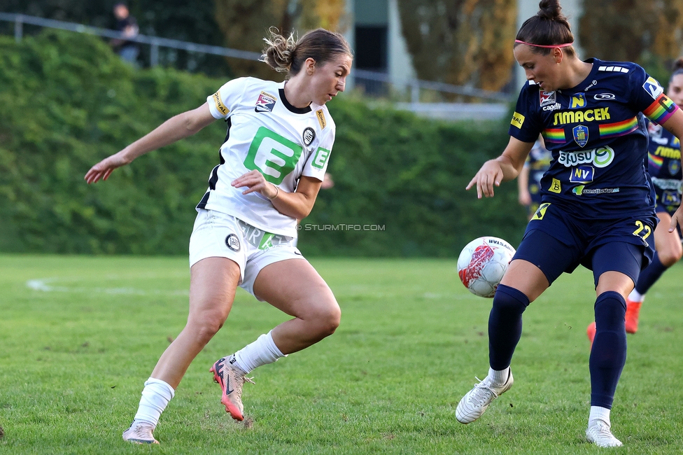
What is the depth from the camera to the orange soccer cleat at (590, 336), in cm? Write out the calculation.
Opposite edges: (591, 322), (590, 350)
Physical span parallel to the image plane: about 22.7 cm
Span in pixels = sqrt((591 - 590)^2 + (350 - 322)^2) = 28 px
Focal length: about 1640 px
Depth = focal length * physical span / span in pixels = 1640 * 22.7 / 28 = 1329.6 cm
